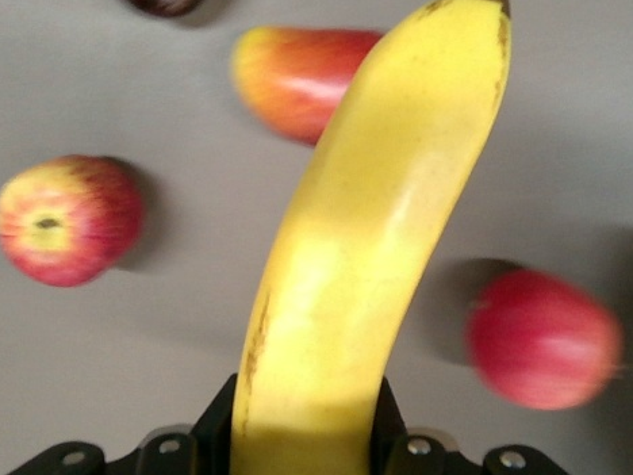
Give me the range from the camera to point [442, 325]. Answer: around 34.6 cm
Give the 3D distance separating point [442, 325] and point [398, 225]. Answer: around 25.1 cm
In this photo, does point [340, 422] lie less than 30 cm from the point the shot was taken from? Yes or no? Answer: yes
depth of point [194, 448] Answer: around 11.7 cm
Between point [340, 422] and point [88, 229], how far is it? Answer: around 21.6 cm
Tell me by how much point [88, 229] is farther from the camera than point [398, 225]. Answer: around 17.5 cm
What depth would a depth sensor at the camera report for point [372, 271]? Answer: around 11.3 cm
